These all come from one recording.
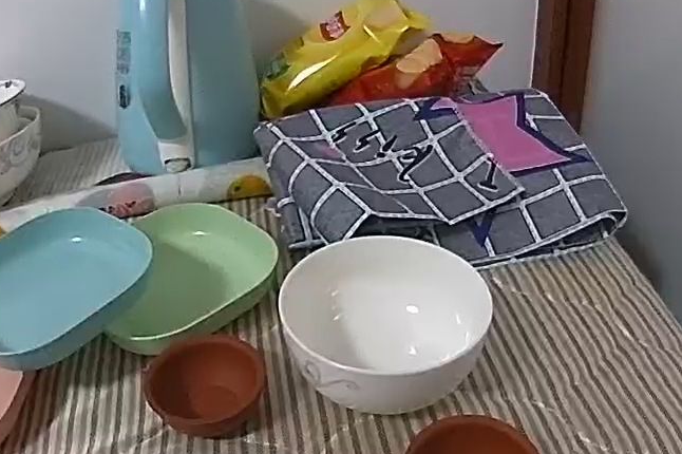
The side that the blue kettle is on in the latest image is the left.
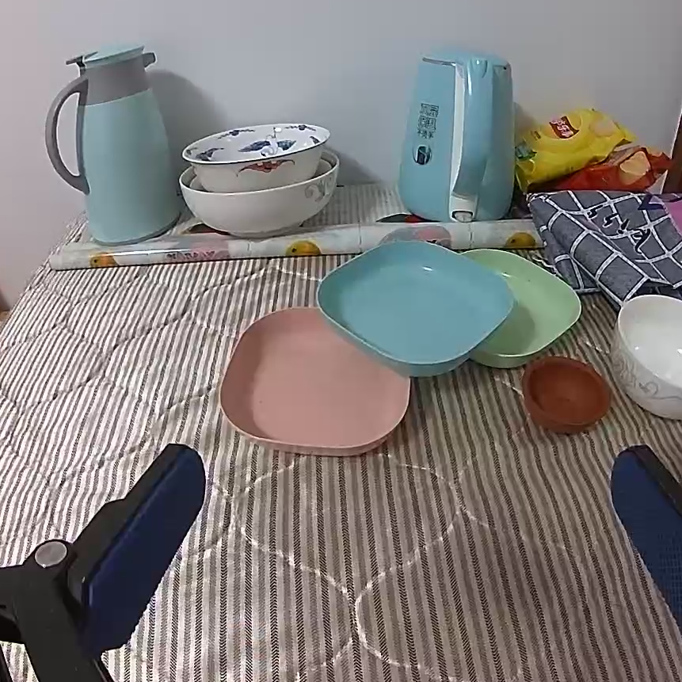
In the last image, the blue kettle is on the right.
